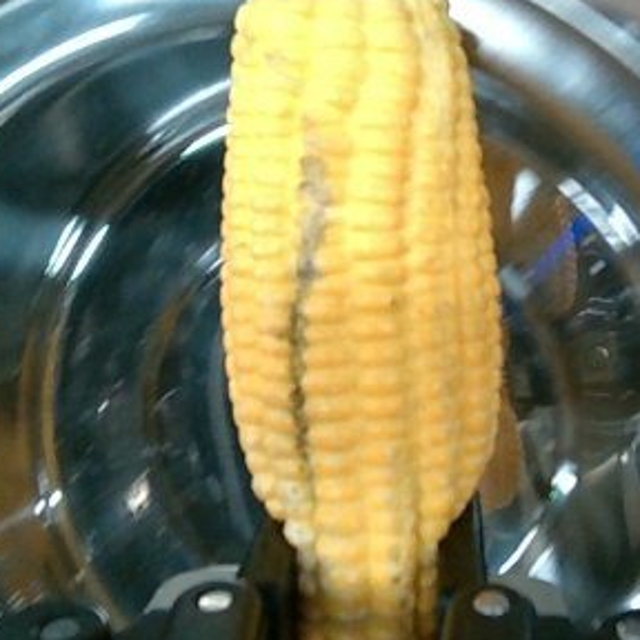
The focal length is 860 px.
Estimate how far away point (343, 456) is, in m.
0.131
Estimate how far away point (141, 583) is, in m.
0.244
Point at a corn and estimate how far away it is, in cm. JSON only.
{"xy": [358, 256], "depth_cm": 12.9}
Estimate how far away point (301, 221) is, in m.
0.129
